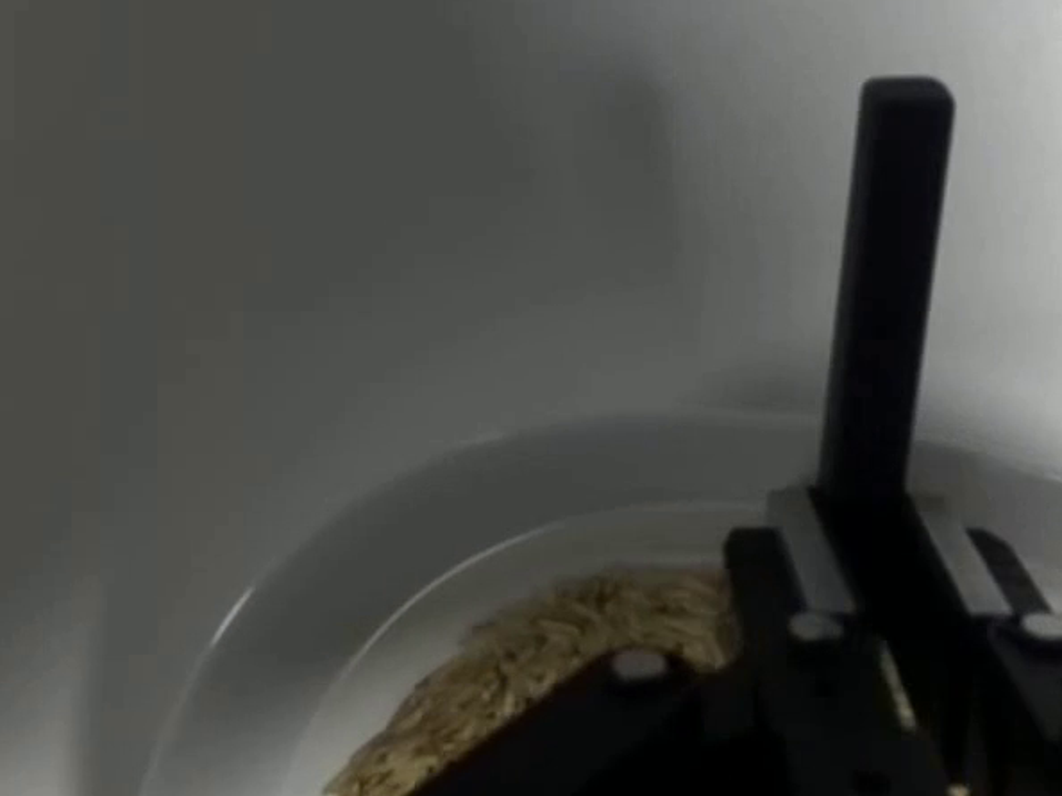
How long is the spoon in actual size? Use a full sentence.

In the real world, the longest dimension of the spoon is about 2.1 in.

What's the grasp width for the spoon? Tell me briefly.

The estimated width of the spoon is 0.4 in.

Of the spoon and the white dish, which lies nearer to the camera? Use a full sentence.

The nearer to the camera, of the spoon and the white dish, is the spoon.

